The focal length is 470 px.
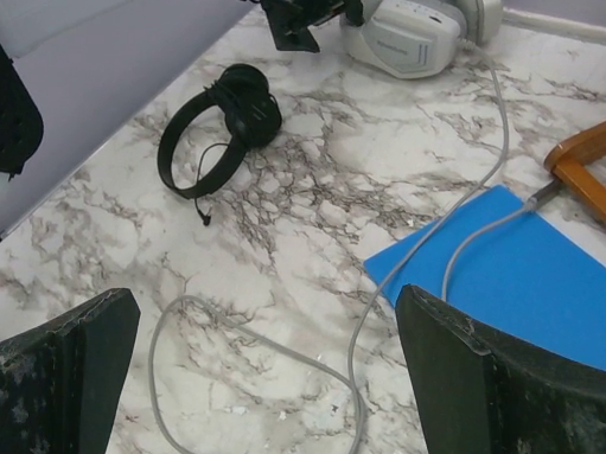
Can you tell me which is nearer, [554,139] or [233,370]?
[233,370]

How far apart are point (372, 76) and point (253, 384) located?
1.348 ft

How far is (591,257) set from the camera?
39.7 centimetres

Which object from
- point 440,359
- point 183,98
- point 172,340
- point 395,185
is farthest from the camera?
point 183,98

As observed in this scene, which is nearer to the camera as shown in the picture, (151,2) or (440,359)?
(440,359)

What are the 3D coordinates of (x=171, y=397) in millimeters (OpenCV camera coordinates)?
(-127, 165, 439)

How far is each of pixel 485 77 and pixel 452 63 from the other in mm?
49

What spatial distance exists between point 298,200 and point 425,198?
0.453 feet

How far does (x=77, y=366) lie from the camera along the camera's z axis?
0.103m

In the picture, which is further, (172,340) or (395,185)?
(395,185)

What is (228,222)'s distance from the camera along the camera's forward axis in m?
0.540

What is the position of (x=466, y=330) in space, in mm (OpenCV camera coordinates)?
(35, 22, 101)

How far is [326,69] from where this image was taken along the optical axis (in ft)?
2.106

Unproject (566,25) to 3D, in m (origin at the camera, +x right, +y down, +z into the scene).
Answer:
(0.313, -0.240, 0.569)

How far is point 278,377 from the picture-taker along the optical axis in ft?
1.388

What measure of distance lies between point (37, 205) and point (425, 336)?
72.6cm

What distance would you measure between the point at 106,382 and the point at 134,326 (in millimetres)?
27

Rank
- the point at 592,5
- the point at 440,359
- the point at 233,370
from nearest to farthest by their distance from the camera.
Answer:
the point at 440,359 < the point at 233,370 < the point at 592,5

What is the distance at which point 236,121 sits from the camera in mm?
550

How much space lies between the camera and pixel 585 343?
1.174ft

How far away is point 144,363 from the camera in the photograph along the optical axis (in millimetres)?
467

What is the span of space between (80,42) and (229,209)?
352mm

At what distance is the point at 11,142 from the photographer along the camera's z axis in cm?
31.5
